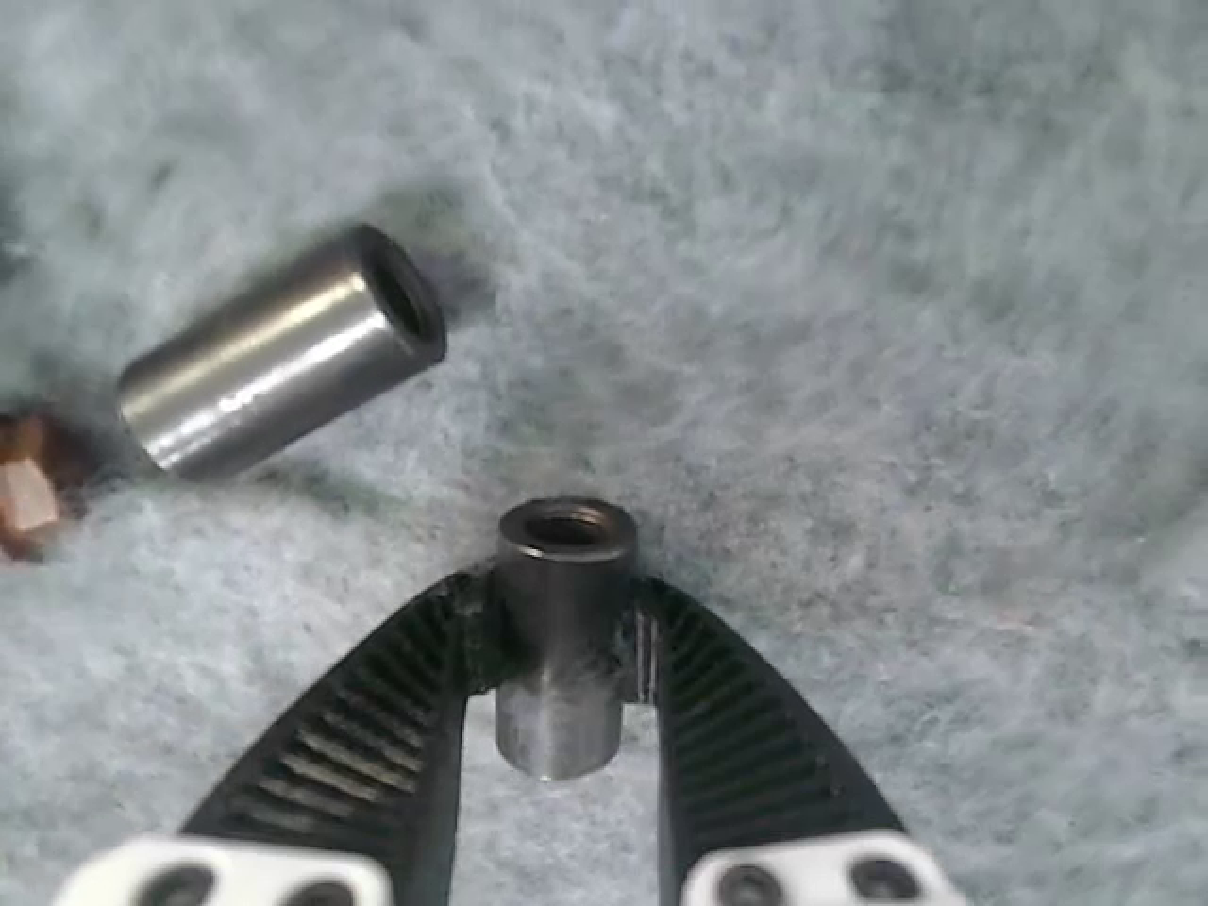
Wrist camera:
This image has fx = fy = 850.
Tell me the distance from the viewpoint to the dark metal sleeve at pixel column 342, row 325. 0.092 meters.
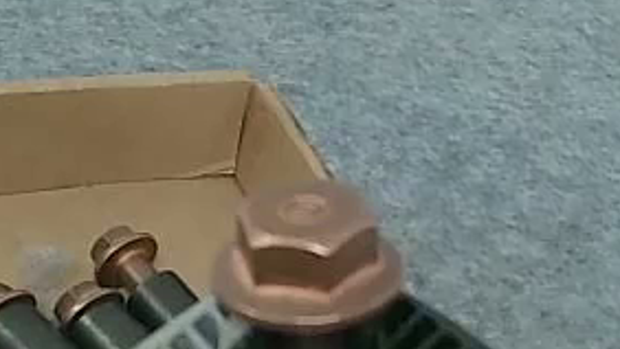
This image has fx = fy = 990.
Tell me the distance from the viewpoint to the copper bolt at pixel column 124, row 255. 0.300 meters.
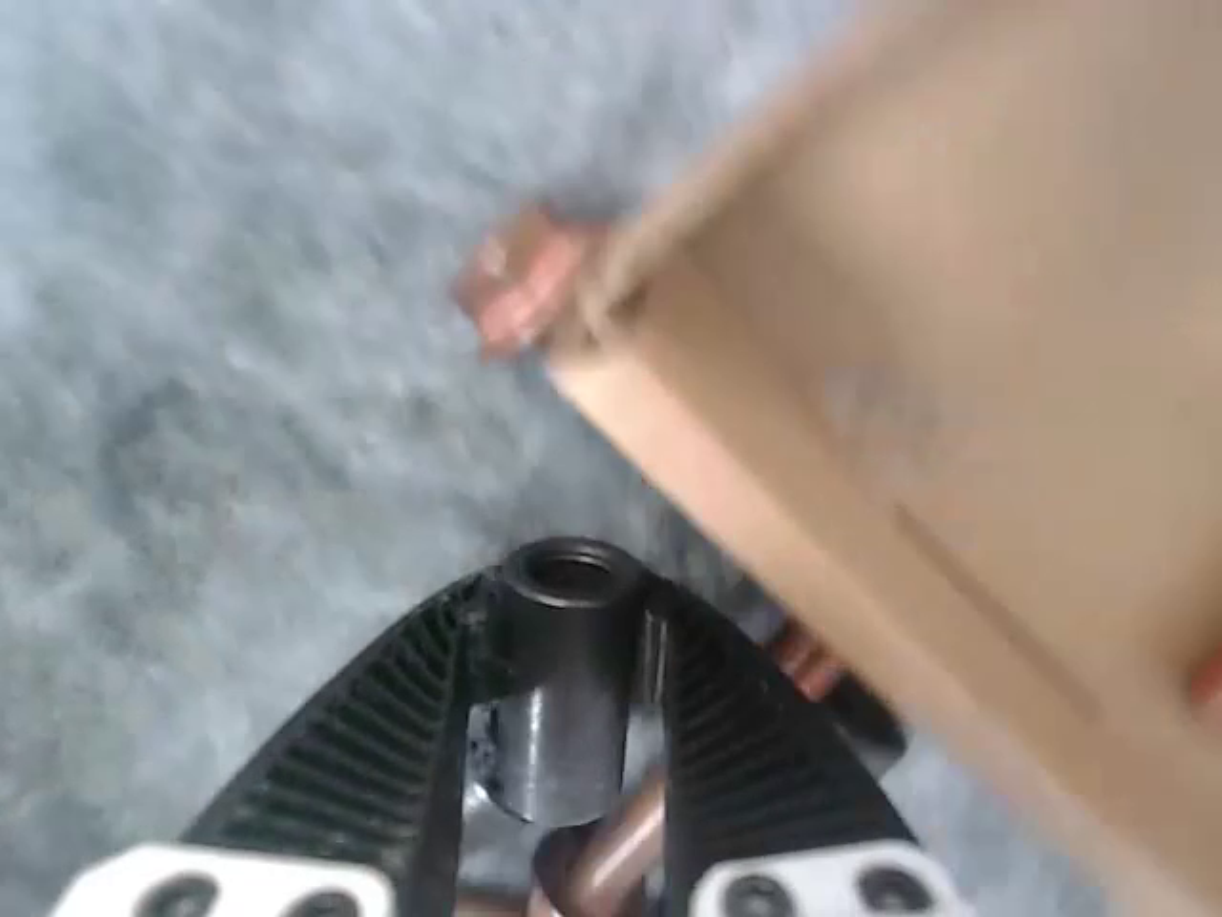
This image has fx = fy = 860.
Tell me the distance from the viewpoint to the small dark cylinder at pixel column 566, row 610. 0.107 meters.
